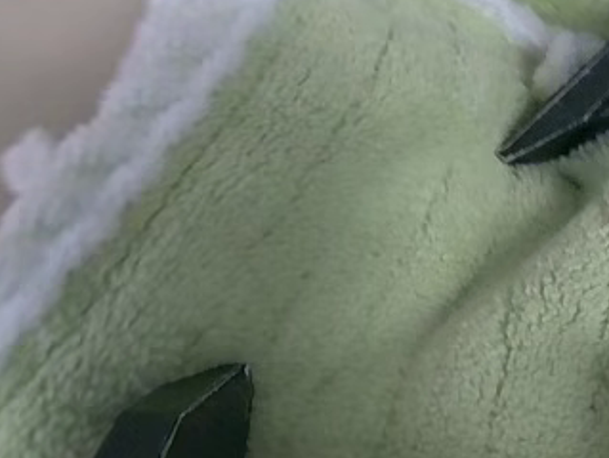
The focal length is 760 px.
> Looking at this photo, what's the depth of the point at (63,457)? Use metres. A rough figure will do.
The point at (63,457) sits about 0.09 m away.
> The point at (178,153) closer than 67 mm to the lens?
Nope
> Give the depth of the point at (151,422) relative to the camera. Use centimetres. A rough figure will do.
About 7 cm.
